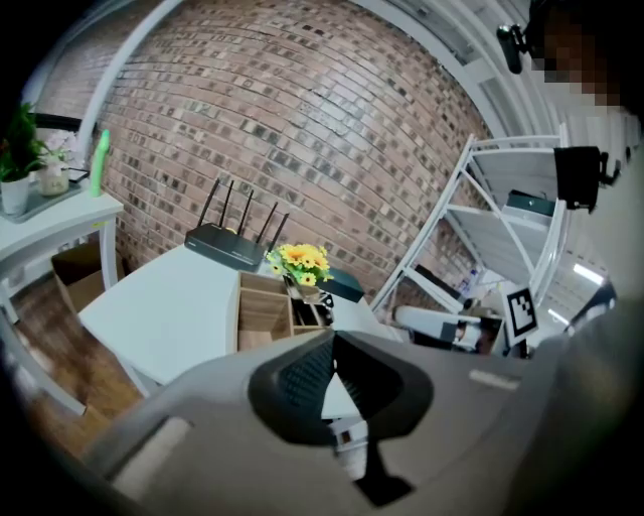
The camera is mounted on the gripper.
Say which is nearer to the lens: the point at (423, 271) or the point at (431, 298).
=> The point at (423, 271)
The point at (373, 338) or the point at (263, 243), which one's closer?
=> The point at (373, 338)
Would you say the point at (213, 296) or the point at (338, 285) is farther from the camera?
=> The point at (338, 285)
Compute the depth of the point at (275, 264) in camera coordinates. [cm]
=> 39.9 centimeters
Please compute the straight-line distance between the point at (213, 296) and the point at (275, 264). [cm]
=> 17.3 centimeters
